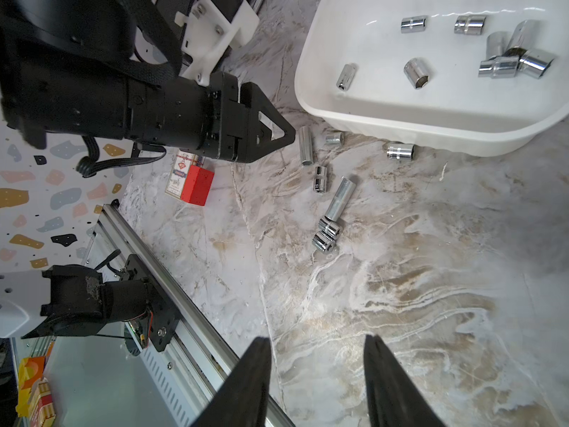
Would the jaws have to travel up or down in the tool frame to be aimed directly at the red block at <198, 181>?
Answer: It's down.
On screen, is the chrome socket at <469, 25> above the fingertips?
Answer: Yes.
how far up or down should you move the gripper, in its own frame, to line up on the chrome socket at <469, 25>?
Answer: The gripper should go 13.8 cm up.
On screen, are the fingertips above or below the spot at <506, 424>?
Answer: The fingertips appear above the spot at <506, 424> in the photo.
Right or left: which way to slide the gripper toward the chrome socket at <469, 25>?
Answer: Right, judging by the image.
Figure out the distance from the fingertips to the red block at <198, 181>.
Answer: About 38.1 cm from the red block at <198, 181>.
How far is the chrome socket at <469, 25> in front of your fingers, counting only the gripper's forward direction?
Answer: 23.8 cm more.
